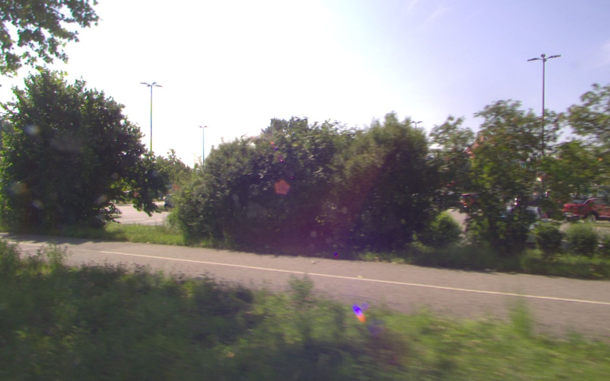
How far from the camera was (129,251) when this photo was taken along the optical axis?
443 inches

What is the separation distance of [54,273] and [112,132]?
12.8 metres

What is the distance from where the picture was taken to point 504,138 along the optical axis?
9054 mm

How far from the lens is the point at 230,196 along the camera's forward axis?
12.3 meters

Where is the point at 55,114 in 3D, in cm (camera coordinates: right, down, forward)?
(-1013, -296, 1747)

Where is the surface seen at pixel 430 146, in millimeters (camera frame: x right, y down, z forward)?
(2915, -978, 10079)

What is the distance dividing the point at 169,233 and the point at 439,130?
350 inches

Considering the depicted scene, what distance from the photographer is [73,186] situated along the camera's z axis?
17.6 meters

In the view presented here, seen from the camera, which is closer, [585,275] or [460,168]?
[585,275]

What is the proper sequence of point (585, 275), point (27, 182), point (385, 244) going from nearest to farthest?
point (585, 275) < point (385, 244) < point (27, 182)

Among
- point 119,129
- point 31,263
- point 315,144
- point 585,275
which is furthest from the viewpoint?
point 119,129

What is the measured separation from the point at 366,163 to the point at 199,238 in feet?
18.0

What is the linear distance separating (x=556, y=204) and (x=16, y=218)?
62.9 feet

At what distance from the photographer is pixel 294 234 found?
38.7ft

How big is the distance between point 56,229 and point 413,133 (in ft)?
46.1

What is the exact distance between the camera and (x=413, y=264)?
29.6ft

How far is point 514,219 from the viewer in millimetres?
9169

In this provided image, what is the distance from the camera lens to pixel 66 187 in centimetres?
1762

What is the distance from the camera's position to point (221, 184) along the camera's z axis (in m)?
12.3

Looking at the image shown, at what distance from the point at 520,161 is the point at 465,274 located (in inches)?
124

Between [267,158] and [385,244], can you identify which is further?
[267,158]

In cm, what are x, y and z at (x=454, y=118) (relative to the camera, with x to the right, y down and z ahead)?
(351, -163, 1021)

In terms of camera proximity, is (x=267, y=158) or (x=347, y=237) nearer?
(x=347, y=237)
